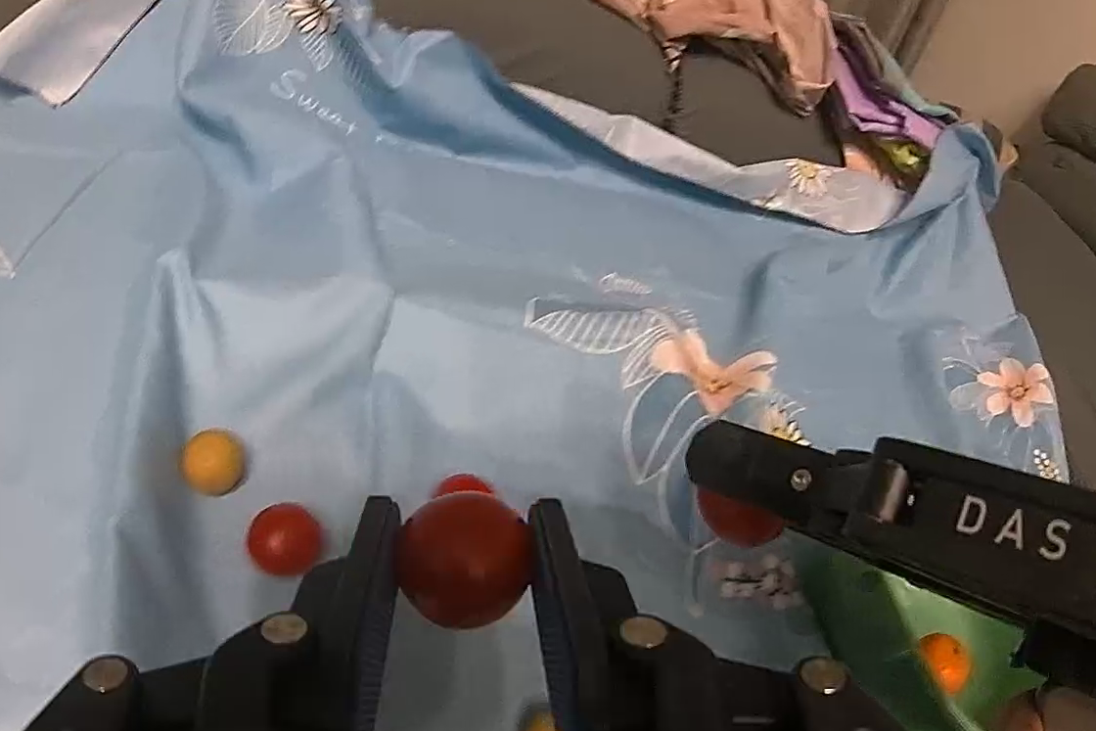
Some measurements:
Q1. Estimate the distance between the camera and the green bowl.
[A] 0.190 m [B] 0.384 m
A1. A

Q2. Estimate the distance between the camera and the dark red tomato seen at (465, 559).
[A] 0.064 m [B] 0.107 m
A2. B

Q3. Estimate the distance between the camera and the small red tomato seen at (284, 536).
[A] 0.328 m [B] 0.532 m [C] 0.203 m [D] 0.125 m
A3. C

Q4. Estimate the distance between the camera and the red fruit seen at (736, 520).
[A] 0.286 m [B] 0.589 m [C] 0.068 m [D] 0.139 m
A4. D

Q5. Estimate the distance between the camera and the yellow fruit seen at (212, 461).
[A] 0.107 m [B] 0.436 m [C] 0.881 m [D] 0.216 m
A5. D

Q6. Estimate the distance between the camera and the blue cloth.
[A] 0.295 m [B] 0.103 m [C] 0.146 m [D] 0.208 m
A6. A

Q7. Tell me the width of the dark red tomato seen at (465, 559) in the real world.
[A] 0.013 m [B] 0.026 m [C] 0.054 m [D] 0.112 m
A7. B

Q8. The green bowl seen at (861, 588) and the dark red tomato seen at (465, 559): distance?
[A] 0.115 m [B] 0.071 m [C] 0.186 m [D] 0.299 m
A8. C

